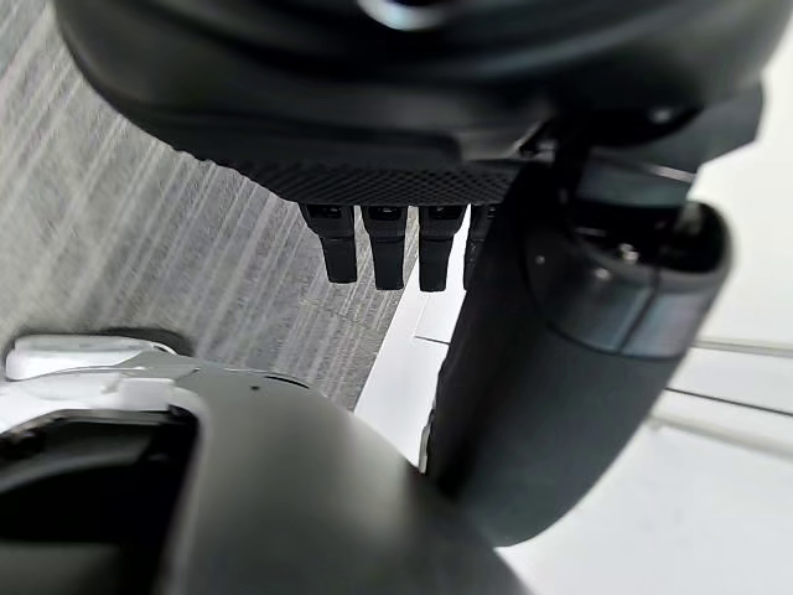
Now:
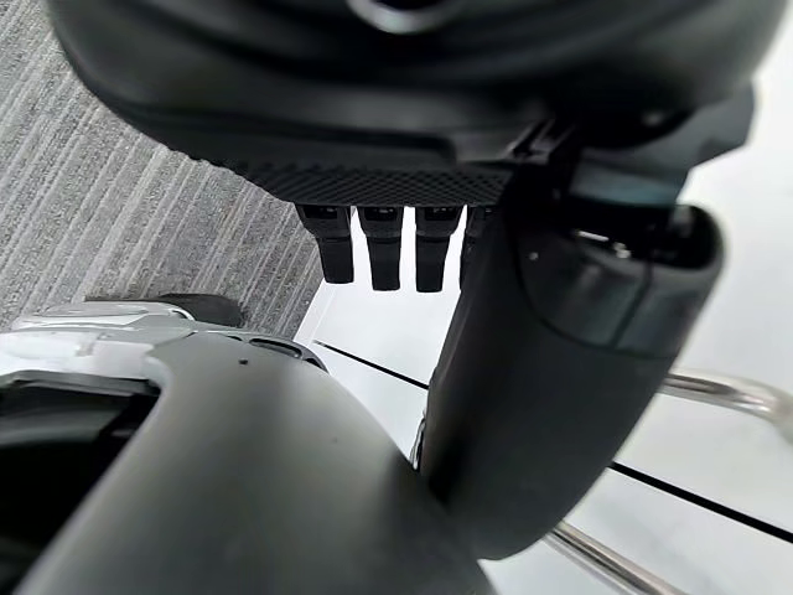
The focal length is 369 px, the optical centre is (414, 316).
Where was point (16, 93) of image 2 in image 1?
hidden
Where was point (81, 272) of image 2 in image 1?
[223, 283]
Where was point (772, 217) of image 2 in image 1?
out of view
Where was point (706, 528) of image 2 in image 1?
out of view
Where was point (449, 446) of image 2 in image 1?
on the gripper
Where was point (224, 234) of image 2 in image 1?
hidden
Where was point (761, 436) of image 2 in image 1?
out of view
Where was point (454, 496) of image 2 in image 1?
on the gripper
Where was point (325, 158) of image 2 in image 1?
on the gripper
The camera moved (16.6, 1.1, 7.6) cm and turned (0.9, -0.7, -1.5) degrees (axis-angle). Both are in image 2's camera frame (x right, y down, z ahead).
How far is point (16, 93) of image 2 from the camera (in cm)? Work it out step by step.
Same point in image 1: hidden, so can't triangulate
Depth: about 44.3 cm
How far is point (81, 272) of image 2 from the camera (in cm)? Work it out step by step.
Same point in image 1: (223, 283)
Lens distortion: small
With the camera's turn undone = (223, 283) rotated by (-0.9, 0.7, 1.5) degrees = (230, 284)
Shift in x = 230 - 81 = 149 px
Pixels from centre = 230 - 414 = -184 px
Depth = (focal length * move right - pixels from centre * move ahead) / shift = (369 * 16.6 - (-184) * 7.6) / 149 = (6125.4 - (-1398.4)) / 149 = 7523.8 / 149 = 50.5 cm
